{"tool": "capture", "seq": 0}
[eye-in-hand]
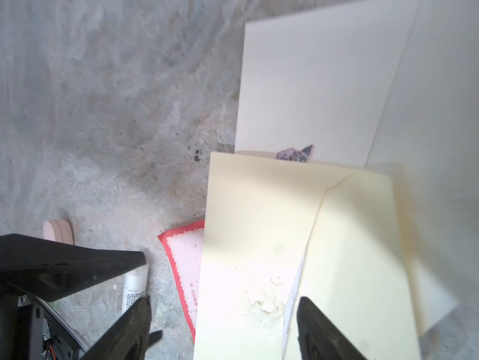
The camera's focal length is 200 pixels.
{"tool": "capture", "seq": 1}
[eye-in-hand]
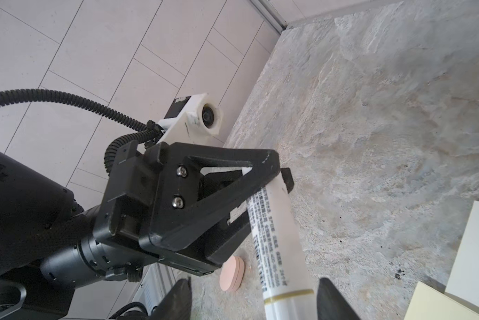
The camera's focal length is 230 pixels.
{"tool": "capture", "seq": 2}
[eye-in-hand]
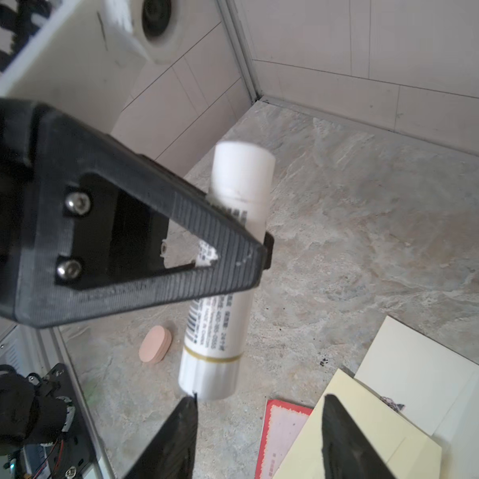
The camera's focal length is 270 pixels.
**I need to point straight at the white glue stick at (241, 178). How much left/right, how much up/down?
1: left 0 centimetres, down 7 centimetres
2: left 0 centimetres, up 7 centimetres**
2

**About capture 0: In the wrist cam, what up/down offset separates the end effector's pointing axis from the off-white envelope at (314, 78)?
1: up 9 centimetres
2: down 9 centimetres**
1

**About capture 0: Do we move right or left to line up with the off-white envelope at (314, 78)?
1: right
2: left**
1

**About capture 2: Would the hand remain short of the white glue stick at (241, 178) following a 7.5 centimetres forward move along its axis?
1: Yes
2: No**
2

